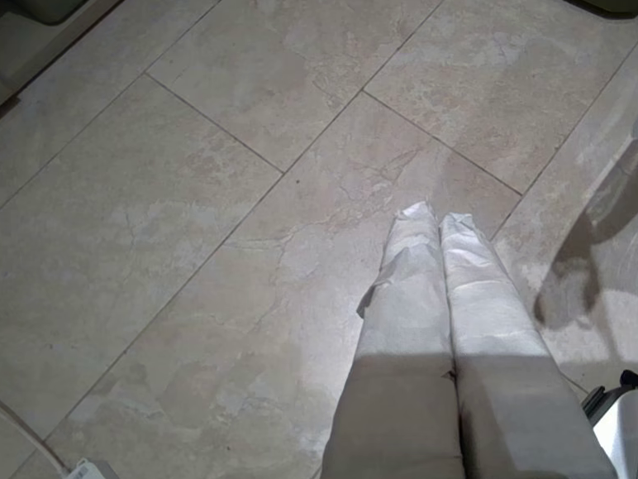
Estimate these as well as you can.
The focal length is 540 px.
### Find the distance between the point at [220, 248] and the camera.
87.5 centimeters.

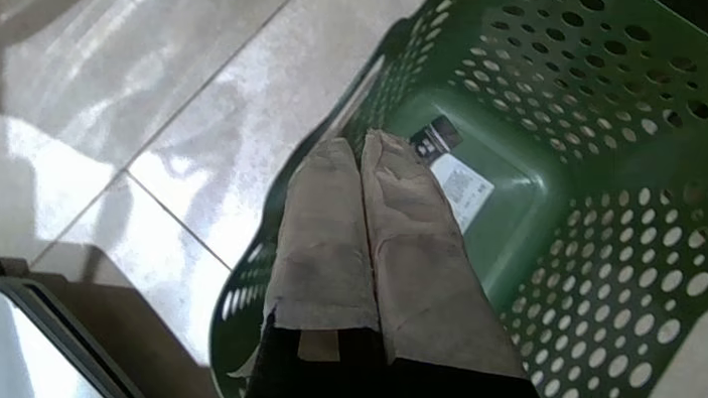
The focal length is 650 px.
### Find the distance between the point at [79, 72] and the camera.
69.1 centimeters.

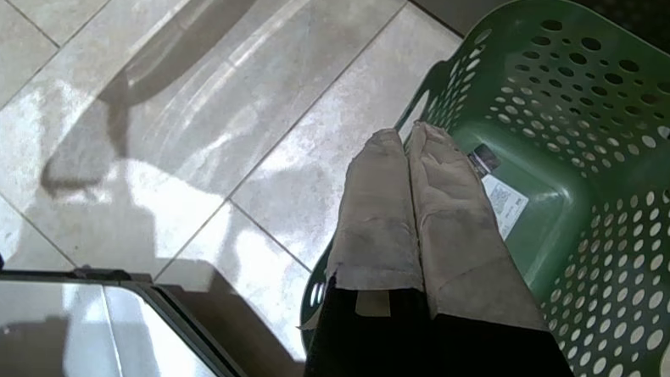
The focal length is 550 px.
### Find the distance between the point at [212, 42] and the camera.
78.4 centimeters.

